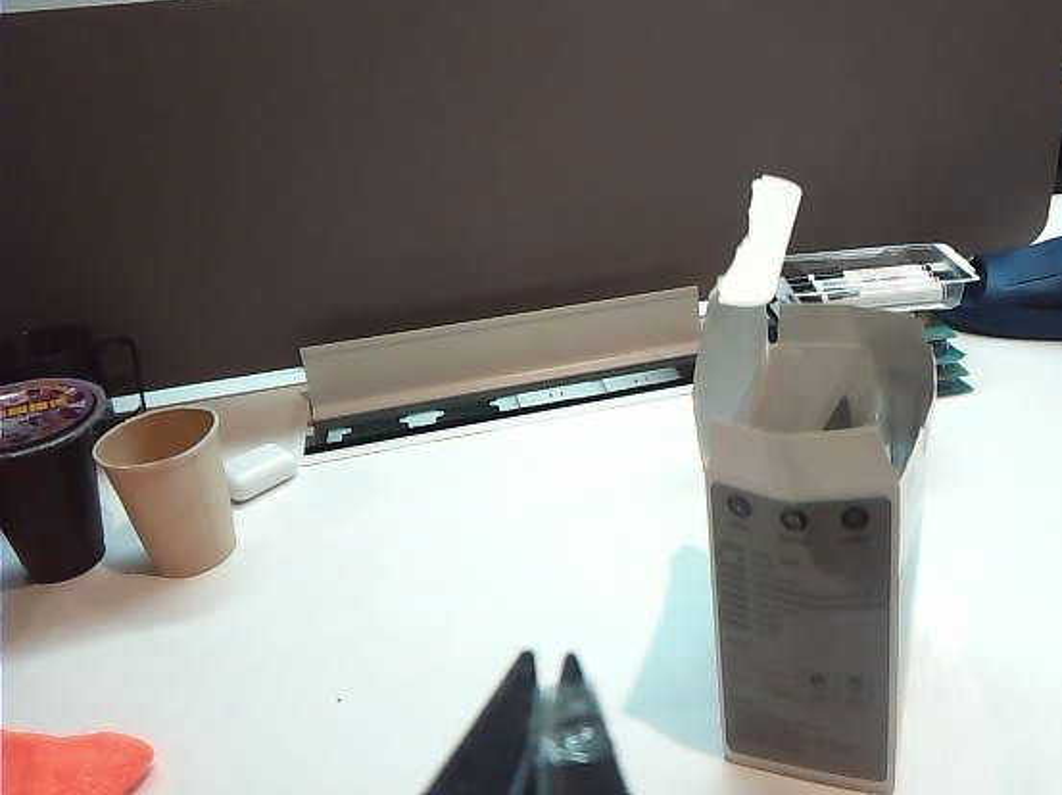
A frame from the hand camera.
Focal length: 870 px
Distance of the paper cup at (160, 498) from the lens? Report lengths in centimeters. Its depth is about 54.6 cm.
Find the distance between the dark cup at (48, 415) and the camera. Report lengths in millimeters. Looks like 553 mm.
